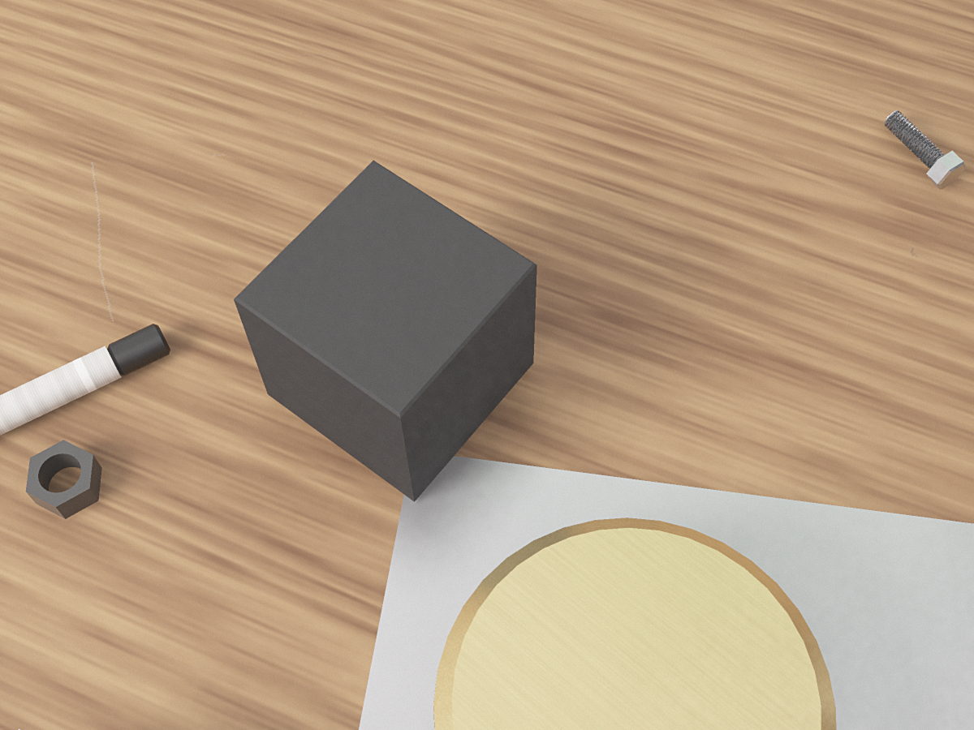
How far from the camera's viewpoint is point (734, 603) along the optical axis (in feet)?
0.932

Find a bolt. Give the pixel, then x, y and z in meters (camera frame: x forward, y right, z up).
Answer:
(926,151), at (0.377, 0.126, 0.061)

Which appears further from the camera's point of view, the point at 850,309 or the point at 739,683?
the point at 850,309

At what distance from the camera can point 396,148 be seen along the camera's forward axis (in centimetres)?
38.8

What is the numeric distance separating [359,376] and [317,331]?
0.015 m

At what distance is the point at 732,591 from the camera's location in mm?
285

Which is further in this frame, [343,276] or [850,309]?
[850,309]

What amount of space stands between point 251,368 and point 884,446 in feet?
0.553

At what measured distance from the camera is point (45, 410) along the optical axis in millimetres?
344

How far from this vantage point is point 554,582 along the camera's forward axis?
287 mm

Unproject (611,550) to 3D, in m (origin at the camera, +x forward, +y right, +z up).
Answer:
(0.290, 0.028, -0.041)

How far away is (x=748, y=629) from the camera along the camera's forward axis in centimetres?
28.1

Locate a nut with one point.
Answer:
(54, 464)

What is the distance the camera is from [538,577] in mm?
287

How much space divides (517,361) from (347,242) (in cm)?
5.7

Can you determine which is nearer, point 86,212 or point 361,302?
point 361,302

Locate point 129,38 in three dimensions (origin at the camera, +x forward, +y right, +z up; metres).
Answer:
(0.410, -0.112, 0.102)

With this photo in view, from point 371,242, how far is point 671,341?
9.3 cm

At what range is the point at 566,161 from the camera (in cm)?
38.5
